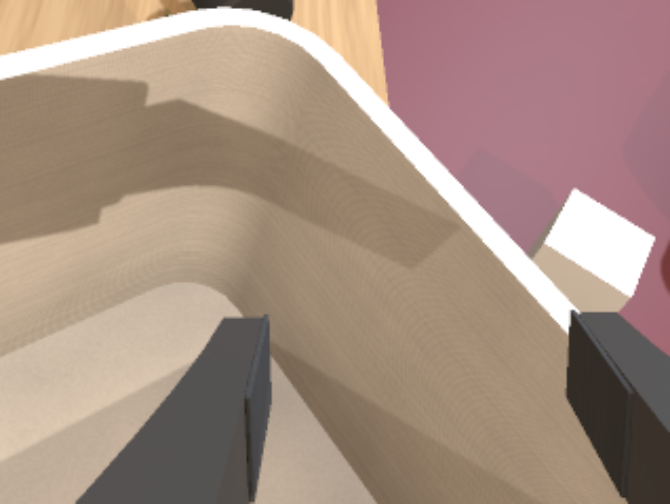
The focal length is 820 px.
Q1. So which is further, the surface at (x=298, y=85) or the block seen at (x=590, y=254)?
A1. the block seen at (x=590, y=254)

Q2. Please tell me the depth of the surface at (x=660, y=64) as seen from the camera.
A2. 0.349 m

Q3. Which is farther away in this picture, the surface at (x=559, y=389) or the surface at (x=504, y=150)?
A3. the surface at (x=504, y=150)

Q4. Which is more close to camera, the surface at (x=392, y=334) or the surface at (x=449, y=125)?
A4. the surface at (x=392, y=334)

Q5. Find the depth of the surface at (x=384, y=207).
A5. 0.152 m

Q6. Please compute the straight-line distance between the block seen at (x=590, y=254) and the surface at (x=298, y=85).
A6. 0.112 m

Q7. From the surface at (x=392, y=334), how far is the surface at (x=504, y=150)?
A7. 0.142 m

